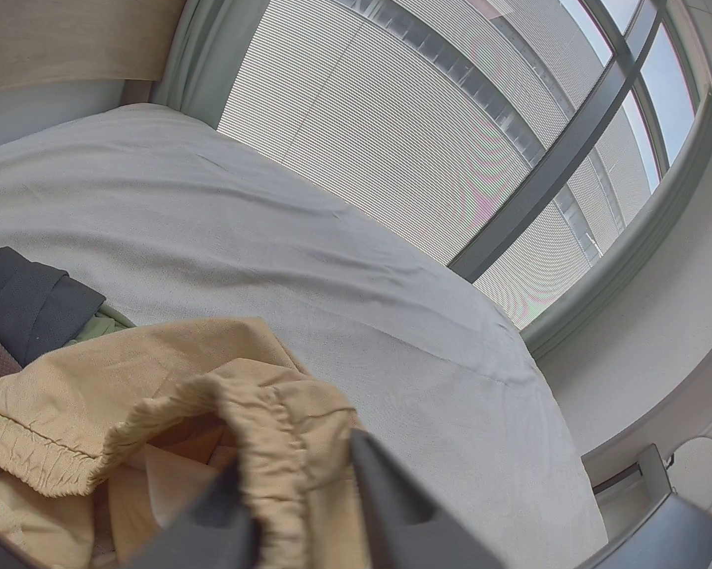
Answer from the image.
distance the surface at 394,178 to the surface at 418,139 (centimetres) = 19.9
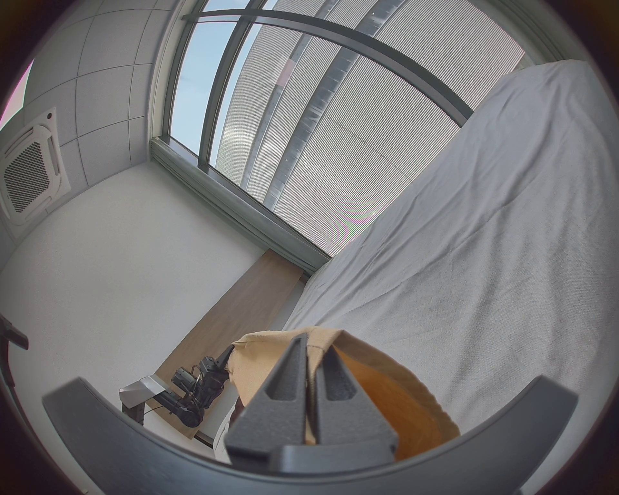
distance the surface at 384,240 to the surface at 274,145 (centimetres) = 107.3
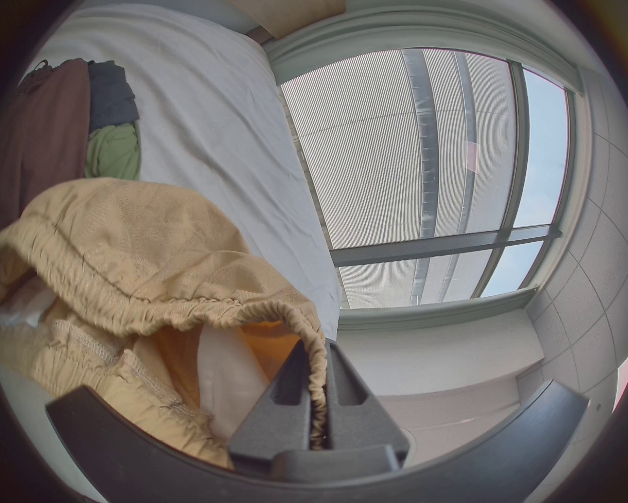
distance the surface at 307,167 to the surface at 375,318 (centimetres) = 161.5
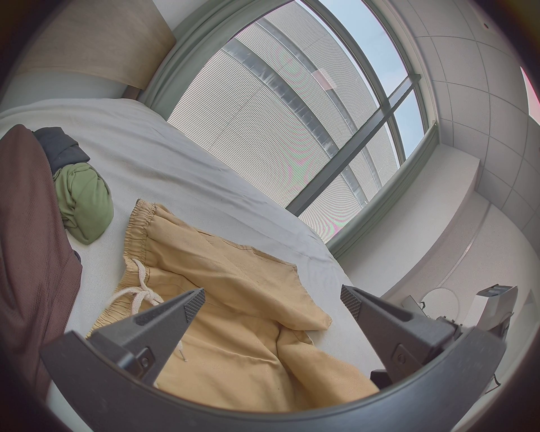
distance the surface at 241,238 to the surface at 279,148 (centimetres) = 103.2
